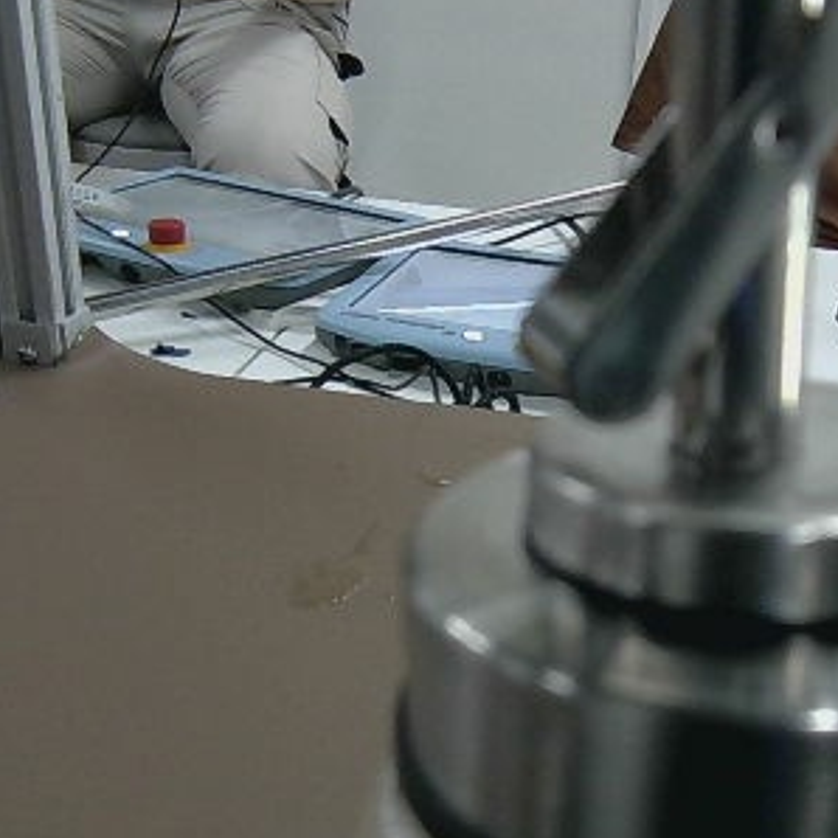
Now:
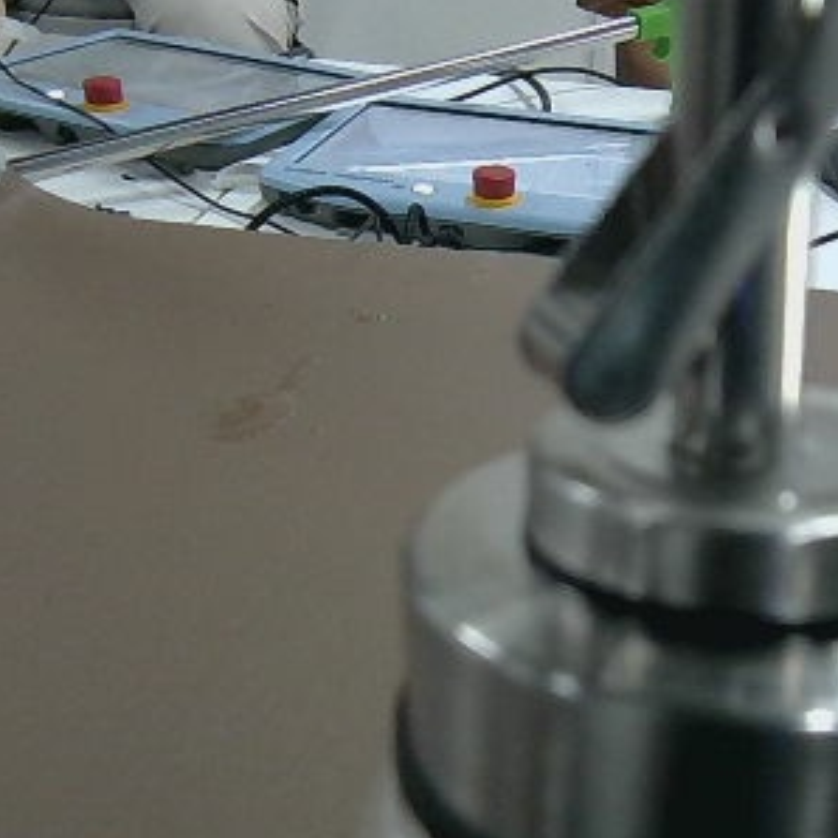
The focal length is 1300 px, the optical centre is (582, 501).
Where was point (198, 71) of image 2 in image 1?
[256, 212]
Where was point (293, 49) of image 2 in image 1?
[343, 187]
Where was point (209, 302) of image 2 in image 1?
[282, 462]
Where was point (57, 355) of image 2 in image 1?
[140, 515]
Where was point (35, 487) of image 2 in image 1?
[123, 652]
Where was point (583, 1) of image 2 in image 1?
[619, 142]
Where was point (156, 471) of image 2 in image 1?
[237, 637]
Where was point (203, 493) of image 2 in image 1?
[284, 661]
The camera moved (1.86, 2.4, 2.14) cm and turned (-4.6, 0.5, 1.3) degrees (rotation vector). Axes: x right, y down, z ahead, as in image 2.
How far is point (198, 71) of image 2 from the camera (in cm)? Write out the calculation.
Match in image 1: (256, 212)
Lens distortion: small
Corrected for the turn = (256, 212) rotated by (4.6, -0.5, -1.3) degrees = (229, 107)
Parallax in y = 107 - 71 = 36 px
Pixels from centre = 107 - 501 = -394 px
Depth = (focal length * move down - pixels from centre * move ahead) / parallax = (1300 * 2.4 - (-394) * 2.14) / 36 = (3120 - (-843.16)) / 36 = 3963.16 / 36 = 110.1 cm
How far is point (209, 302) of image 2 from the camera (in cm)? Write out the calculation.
Match in image 1: (282, 462)
Lens distortion: small
Corrected for the turn = (282, 462) rotated by (4.6, -0.5, -1.3) degrees = (266, 364)
Parallax in y = 364 - 302 = 62 px
Pixels from centre = 364 - 501 = -137 px
Depth = (focal length * move down - pixels from centre * move ahead) / parallax = (1300 * 2.4 - (-137) * 2.14) / 62 = (3120 - (-293.18)) / 62 = 3413.18 / 62 = 55.1 cm
